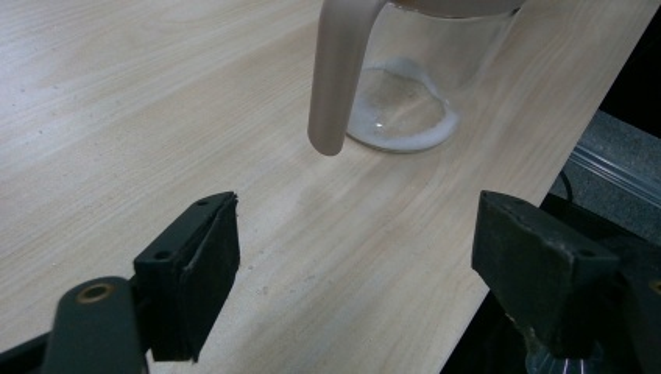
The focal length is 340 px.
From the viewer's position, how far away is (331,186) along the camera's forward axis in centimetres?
16.2

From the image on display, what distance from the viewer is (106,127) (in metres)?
0.17

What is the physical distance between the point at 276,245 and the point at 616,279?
0.360ft

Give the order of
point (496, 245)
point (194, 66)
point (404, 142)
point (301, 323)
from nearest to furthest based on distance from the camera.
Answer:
point (496, 245) → point (301, 323) → point (404, 142) → point (194, 66)

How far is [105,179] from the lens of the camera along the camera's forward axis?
0.15 meters

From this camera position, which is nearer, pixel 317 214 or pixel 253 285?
pixel 253 285

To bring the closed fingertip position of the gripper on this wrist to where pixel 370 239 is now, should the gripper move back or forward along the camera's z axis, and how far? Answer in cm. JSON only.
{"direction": "forward", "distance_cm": 3.5}

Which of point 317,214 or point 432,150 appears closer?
point 317,214

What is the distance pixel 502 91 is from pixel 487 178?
0.263ft

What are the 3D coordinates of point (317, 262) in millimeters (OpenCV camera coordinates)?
(-6, 31, 139)

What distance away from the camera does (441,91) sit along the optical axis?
213 mm

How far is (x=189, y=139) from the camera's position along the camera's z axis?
17.1cm

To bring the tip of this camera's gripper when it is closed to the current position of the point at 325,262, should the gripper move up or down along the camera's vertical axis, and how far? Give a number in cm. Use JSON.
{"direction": "down", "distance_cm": 2.4}

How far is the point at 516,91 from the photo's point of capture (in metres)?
0.22

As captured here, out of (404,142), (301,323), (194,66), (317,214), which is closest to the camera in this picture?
(301,323)

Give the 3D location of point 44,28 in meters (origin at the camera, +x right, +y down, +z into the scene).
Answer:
(-0.180, -0.100, 0.212)

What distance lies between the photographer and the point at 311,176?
0.17m

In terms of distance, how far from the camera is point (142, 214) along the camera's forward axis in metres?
0.14

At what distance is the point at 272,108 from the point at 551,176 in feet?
0.51

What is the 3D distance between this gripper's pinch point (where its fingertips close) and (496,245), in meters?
0.04

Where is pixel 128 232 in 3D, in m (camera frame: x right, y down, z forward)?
(-0.083, 0.019, 0.139)

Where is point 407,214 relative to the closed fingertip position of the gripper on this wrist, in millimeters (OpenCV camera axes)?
(26, 5, 44)

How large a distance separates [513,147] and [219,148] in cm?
16.1

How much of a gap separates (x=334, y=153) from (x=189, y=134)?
0.08 m

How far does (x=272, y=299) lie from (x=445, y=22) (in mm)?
124

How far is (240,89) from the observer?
19.7 centimetres

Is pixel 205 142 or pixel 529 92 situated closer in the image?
pixel 205 142
